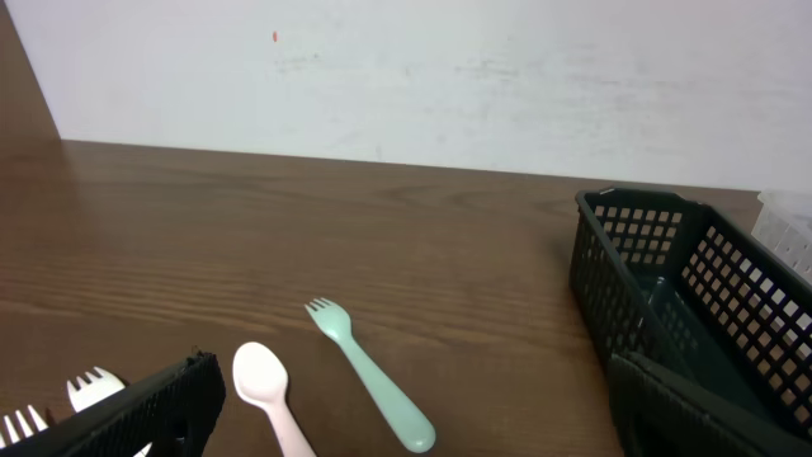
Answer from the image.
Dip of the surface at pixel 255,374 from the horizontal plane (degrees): 4
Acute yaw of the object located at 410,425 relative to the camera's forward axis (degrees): 38
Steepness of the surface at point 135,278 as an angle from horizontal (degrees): 0
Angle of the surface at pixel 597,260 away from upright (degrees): 9
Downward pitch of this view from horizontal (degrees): 32
